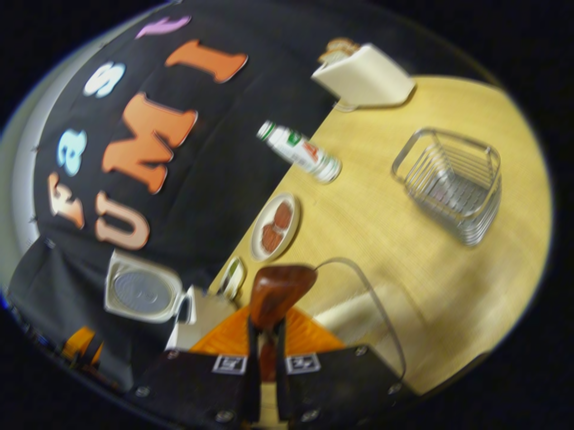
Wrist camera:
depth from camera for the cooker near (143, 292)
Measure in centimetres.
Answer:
41.7cm from the camera.
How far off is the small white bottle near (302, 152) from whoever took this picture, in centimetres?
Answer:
It's roughly 36.2cm from the lens.
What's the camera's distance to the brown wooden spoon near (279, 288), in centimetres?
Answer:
The depth is 8.1cm.
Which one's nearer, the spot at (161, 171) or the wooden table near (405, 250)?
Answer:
The wooden table near (405, 250) is closer to the camera.
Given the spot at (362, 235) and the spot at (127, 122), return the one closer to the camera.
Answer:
The spot at (362, 235), it seems.
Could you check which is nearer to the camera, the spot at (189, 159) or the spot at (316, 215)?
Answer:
The closer one is the spot at (316, 215).
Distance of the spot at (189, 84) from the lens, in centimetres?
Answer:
About 45.3cm from the camera.
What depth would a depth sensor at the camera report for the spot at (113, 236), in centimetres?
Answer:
Depth: 61.2cm.
